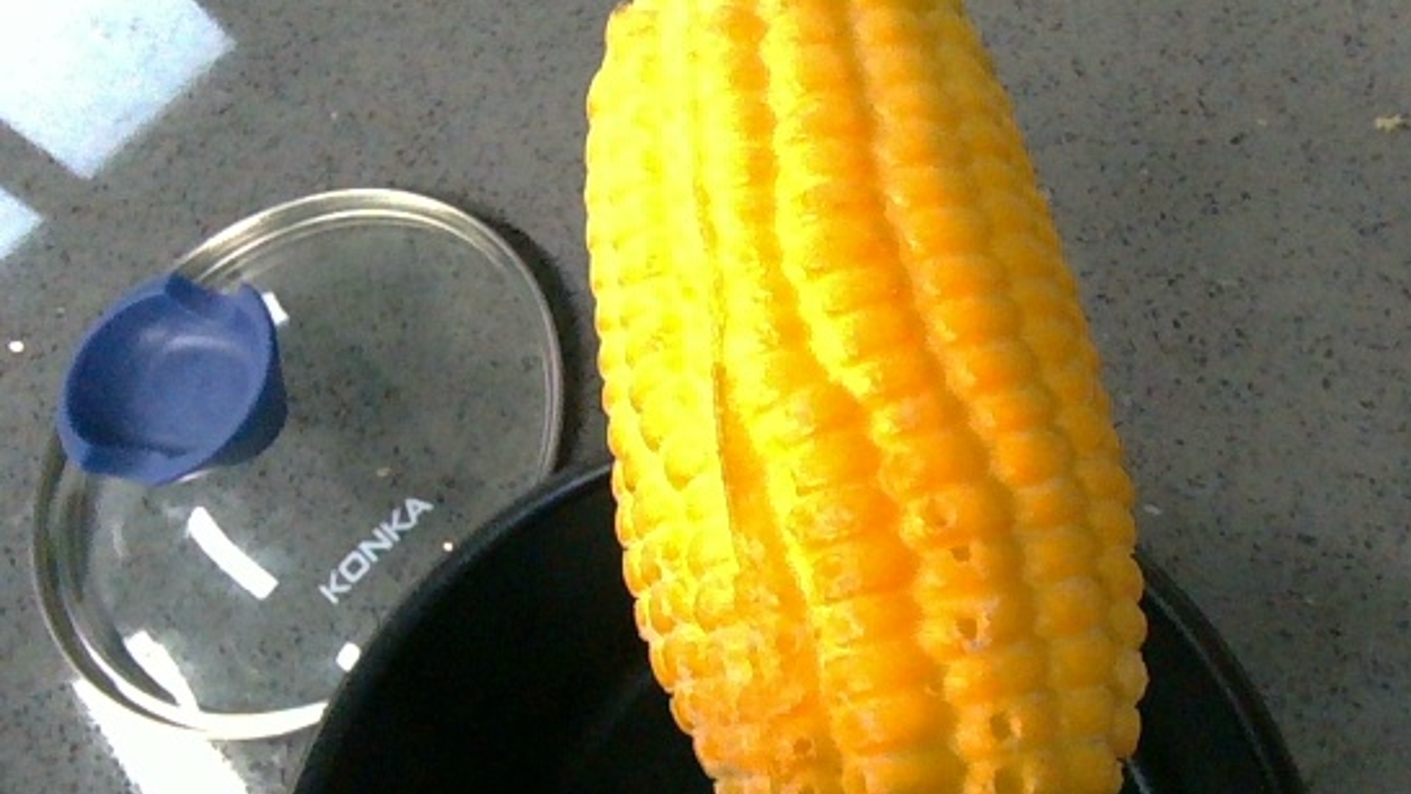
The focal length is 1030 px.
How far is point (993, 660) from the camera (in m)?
0.072
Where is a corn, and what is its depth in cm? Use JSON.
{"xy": [874, 492], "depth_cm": 7.4}
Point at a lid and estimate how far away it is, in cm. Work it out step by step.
Position in the image: (306, 407)
Opposite edges: (73, 663), (483, 225)
Span in the image = √((483 - 73)² + (663 - 225)²) = 600 px
Actual span ≈ 16.3 cm
Distance from the camera = focal length · actual span / span in the image = 1030 · 16.3 / 600 = 28.0 cm
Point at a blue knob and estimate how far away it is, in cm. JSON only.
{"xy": [174, 394], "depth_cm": 25.1}
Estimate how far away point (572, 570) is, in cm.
19.4
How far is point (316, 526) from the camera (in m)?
0.277
